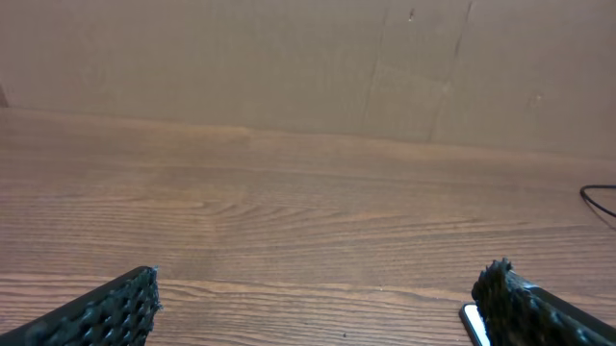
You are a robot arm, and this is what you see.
Camera distance of the spot at <510, 301> (inches)? Answer in a sentence. -> The spot at <510, 301> has a depth from the camera of 3.0 in.
Which of these two is further from the camera: the spot at <500, 42>, the spot at <101, 276>? Answer in a sentence. -> For the spot at <500, 42> versus the spot at <101, 276>, the deeper object is the spot at <500, 42>.
what is distance of the spot at <267, 105> to the camera
I need it in inches. Answer in a sentence. -> The camera sees the spot at <267, 105> at a depth of 23.3 in.
Need to know the nearer one: the spot at <432, 294> or the spot at <577, 80>. Answer in a sentence. -> Measured from the camera, the closer of the spot at <432, 294> and the spot at <577, 80> is the spot at <432, 294>.
From the spot at <101, 276>, how far is the spot at <577, 80> (inches)? Answer in a sentence. -> The spot at <101, 276> and the spot at <577, 80> sit about 32.4 in from each other.
How much distance separates the camera from the spot at <200, 288> (inches)? Answer in a sentence. -> The spot at <200, 288> lies at roughly 11.1 in from the camera.
Length of the straight line joining the spot at <510, 301> and the spot at <267, 105> (inches)? Answer in a sentence. -> Measured in 3D, the distance from the spot at <510, 301> to the spot at <267, 105> is 21.9 in.
